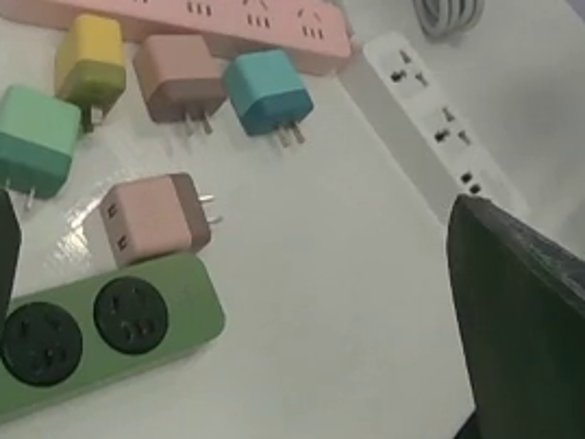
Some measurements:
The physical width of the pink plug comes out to 2.0 in.
